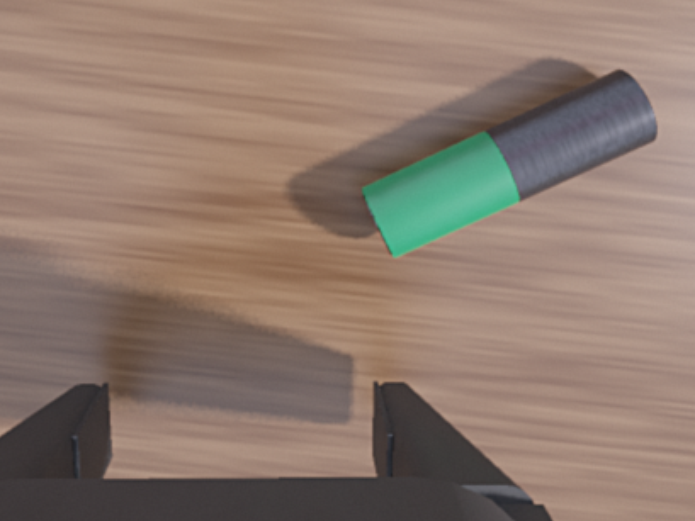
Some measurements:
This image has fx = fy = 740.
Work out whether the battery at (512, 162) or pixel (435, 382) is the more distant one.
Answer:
pixel (435, 382)
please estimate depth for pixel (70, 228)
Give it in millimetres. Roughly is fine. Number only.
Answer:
141
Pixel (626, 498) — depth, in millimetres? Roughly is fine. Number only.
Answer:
166
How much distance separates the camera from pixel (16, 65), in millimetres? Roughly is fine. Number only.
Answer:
132
